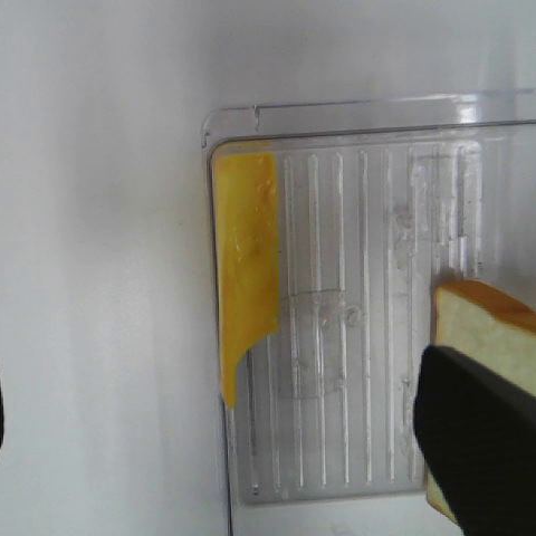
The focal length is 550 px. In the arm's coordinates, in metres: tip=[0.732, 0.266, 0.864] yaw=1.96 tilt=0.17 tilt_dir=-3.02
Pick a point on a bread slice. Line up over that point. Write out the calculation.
Bread slice: at (481, 323)
Where the gripper would land: (189, 253)
Error right in the image ≈ 0.118 m
Error up in the image ≈ -0.019 m
Image right, in the arm's axes = (cos(yaw), sin(yaw)) = (cos(1.96), sin(1.96)) = (-0.379, 0.925)
Image up, in the arm's axes = (-sin(yaw), cos(yaw)) = (-0.925, -0.379)
Move = error right × image right + error up × image up = 0.118 × (-0.379, 0.925) + (-0.019) × (-0.925, -0.379) = (-0.027, 0.116) m
Target = tip + move = (0.732, 0.266) + (-0.027, 0.116) = (0.705, 0.382) m
Distance to move = √((-0.027)² + 0.116²) = 0.119 m
Lined up already (within 0.02 m)? 0.119 ≥ 0.02, so no
